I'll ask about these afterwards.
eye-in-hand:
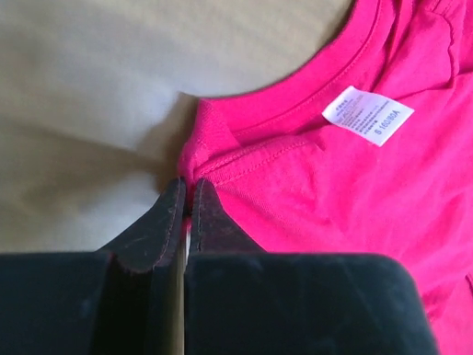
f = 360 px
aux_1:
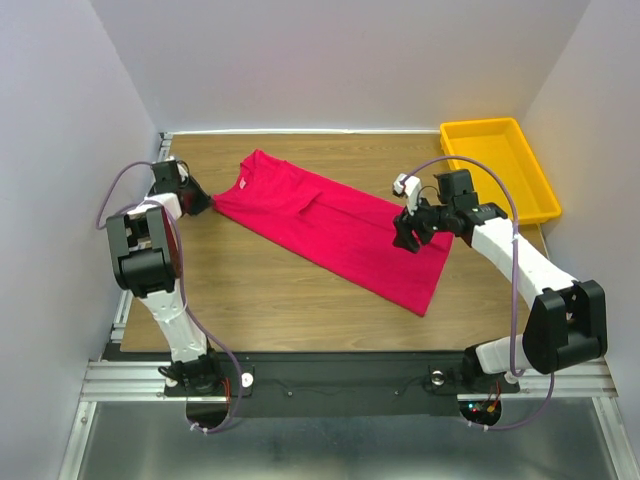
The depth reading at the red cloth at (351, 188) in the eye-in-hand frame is 8 inches.
